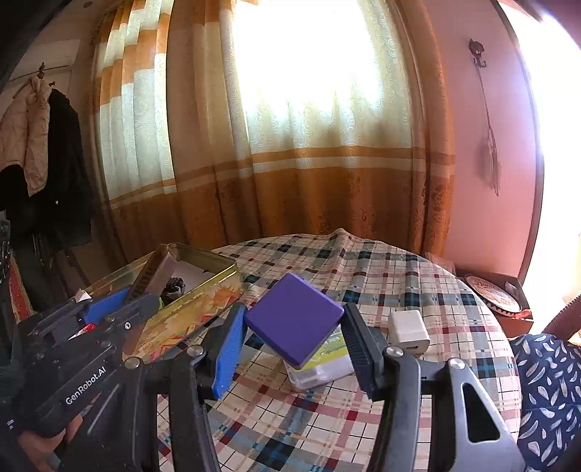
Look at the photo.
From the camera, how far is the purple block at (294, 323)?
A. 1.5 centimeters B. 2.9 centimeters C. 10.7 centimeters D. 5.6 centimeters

C

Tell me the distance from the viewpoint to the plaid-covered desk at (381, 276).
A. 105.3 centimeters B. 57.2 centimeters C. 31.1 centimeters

C

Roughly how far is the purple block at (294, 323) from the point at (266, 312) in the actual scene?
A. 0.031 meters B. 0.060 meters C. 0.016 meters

C

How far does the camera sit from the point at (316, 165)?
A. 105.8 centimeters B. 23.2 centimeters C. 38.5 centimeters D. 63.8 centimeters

D

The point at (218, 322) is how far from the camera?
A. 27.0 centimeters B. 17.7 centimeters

A

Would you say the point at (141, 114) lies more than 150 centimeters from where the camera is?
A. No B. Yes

A

